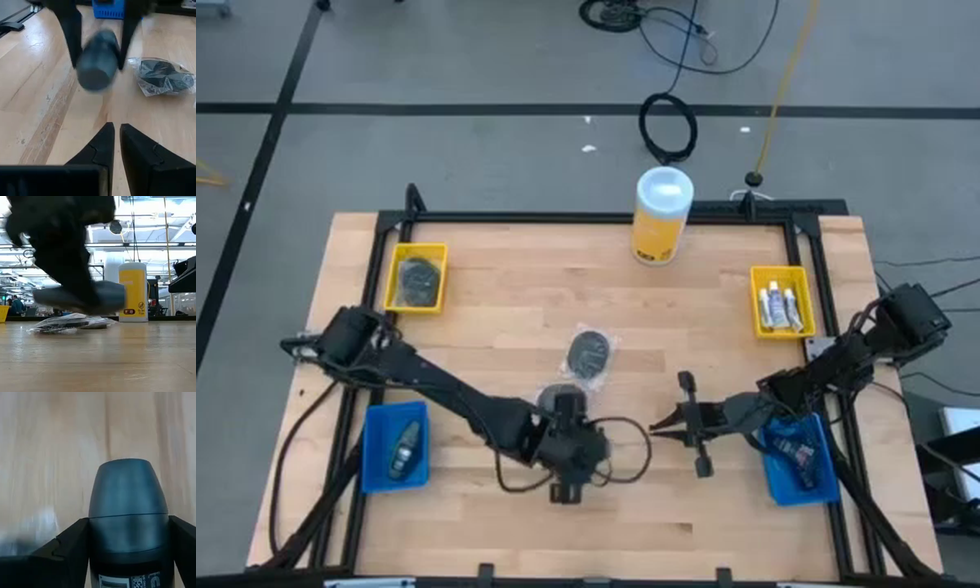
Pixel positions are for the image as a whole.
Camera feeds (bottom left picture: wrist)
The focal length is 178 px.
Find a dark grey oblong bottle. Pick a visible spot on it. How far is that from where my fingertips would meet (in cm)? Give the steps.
Where the fingertips would meet: pixel (130, 522), depth ≈ 11.0 cm
Dark grey oblong bottle: pixel (127, 517), depth ≈ 8.2 cm
Ahead = object depth − fingertip depth = 8.2 − 11.0 = -2.8 cm
Right of the fingertips ≈ -0.4 cm
Down from the fingertips ≈ -0.7 cm
Straight-line distance = √(ahead² + right² + down²) = √((-2.8)² + (-0.4)² + (-0.7)²) = 2.9 cm
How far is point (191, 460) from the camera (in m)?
0.14
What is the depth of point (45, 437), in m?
0.17
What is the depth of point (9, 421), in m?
0.18
